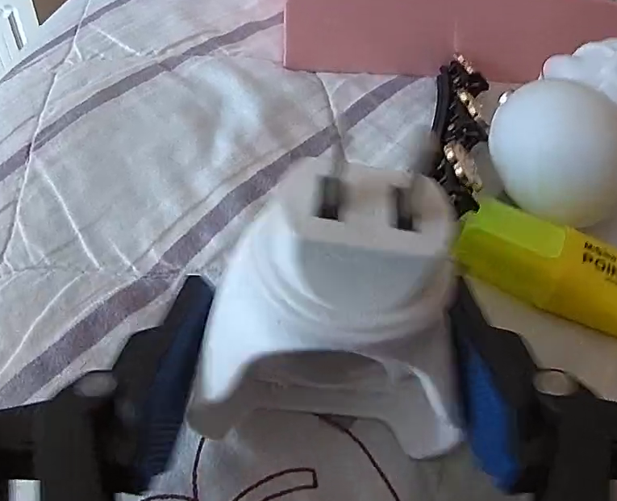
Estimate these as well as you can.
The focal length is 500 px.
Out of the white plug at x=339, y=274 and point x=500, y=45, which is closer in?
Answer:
the white plug at x=339, y=274
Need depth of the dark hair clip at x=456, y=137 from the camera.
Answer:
0.143 m
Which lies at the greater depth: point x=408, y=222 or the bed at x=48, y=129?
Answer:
the bed at x=48, y=129
